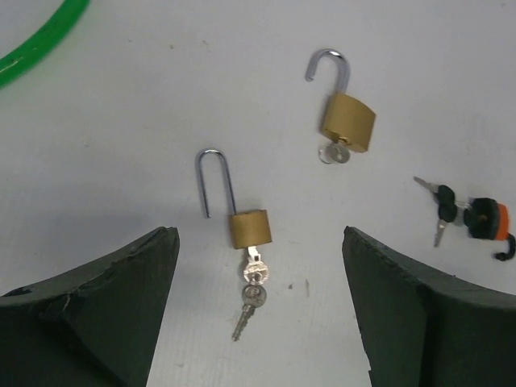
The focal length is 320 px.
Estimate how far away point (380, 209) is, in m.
0.307
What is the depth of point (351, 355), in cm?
27.8
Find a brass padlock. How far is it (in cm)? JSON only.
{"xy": [348, 124], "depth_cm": 28.1}
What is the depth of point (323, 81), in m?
0.295
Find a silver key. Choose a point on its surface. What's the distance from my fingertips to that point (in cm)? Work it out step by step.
Where the fingertips would meet: pixel (258, 235), depth ≈ 14.9 cm
Silver key: pixel (256, 270), depth ≈ 24.4 cm
Forward = object depth − fingertip depth = 24.4 − 14.9 = 9.5 cm
Right of the fingertips ≈ -0.1 cm
Down from the fingertips ≈ 3.9 cm
Distance = √(forward² + right² + down²) = √(9.5² + (-0.1)² + 3.9²) = 10.3 cm
